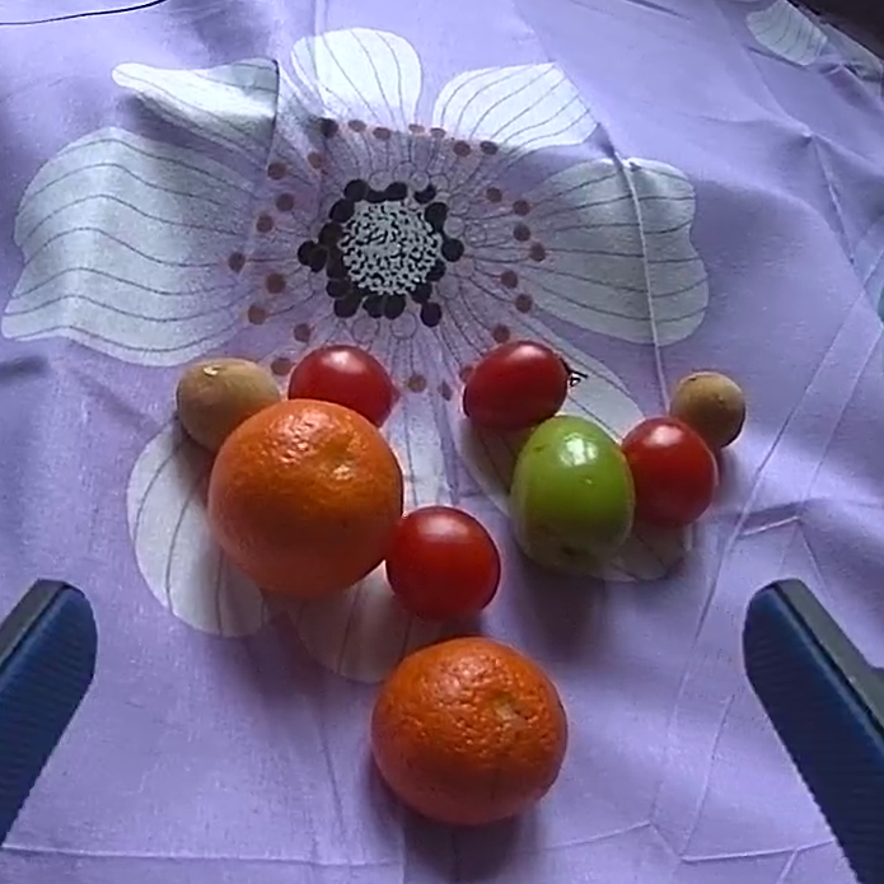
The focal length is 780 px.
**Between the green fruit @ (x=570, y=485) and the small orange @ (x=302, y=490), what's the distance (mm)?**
70

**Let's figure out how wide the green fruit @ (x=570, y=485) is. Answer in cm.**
3.2

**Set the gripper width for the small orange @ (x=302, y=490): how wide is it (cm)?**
4.2

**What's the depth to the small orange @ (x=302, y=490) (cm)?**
16.1

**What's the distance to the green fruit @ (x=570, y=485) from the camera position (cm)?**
19.2

